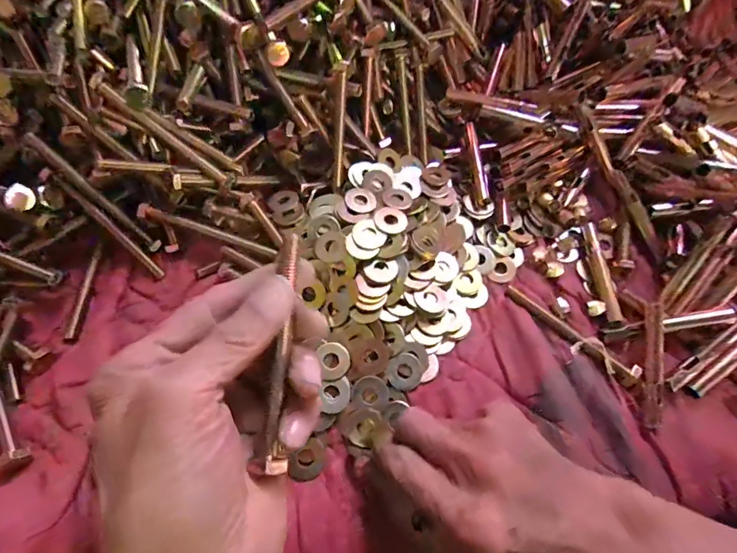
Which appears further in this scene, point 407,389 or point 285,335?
point 407,389

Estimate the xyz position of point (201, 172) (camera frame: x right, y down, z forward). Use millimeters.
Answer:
(-124, -77, 306)

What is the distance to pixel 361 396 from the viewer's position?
274mm

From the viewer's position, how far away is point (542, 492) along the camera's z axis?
0.206 m

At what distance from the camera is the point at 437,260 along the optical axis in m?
0.313

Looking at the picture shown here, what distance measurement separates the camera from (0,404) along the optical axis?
0.264m

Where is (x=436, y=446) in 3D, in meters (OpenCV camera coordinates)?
(0.035, 0.089, 0.217)

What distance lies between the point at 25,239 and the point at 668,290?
48.6 cm

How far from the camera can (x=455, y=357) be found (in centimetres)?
29.8

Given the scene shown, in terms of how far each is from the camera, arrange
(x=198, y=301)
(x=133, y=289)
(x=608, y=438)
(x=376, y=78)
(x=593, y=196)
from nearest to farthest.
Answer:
(x=198, y=301) → (x=608, y=438) → (x=133, y=289) → (x=376, y=78) → (x=593, y=196)

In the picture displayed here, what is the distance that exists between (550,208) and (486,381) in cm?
16.6

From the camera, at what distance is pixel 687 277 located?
31.8 centimetres

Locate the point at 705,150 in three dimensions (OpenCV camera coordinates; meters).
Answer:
(0.270, -0.101, 0.332)

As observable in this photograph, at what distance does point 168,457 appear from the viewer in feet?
0.452

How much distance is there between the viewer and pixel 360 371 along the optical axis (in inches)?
11.00

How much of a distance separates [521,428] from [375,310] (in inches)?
4.66

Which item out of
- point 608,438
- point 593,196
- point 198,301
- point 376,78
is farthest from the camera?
point 593,196

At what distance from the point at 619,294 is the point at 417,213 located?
169 millimetres

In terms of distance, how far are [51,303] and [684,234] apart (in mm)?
488

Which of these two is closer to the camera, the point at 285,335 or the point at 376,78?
the point at 285,335

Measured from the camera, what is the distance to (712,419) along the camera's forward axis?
11.21 inches

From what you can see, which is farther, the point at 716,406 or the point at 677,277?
the point at 677,277

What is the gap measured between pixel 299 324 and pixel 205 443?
0.064m
